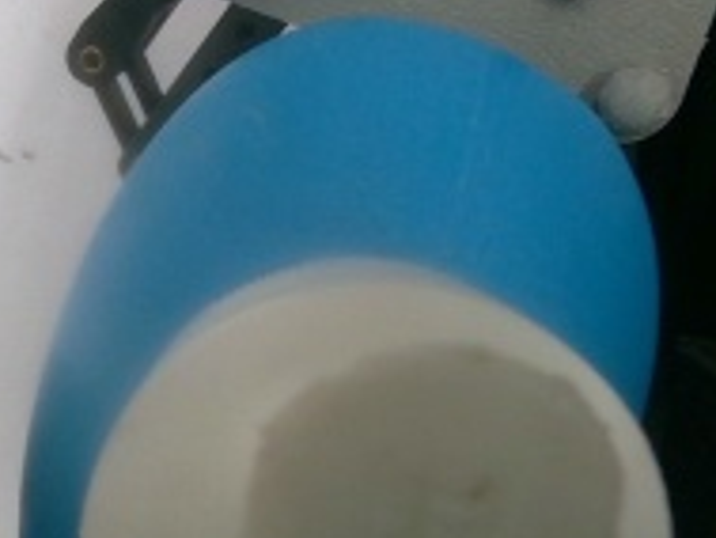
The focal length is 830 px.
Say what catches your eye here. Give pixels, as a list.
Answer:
- blue cylinder (365, 240)

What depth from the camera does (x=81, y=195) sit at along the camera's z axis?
29.2cm

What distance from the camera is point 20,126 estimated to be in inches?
11.25

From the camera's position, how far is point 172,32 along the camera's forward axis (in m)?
0.289

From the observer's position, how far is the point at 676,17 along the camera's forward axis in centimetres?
12.3

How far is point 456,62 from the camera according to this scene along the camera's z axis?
0.333 ft

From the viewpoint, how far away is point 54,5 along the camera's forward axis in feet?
0.928

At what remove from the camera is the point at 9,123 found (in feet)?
0.935
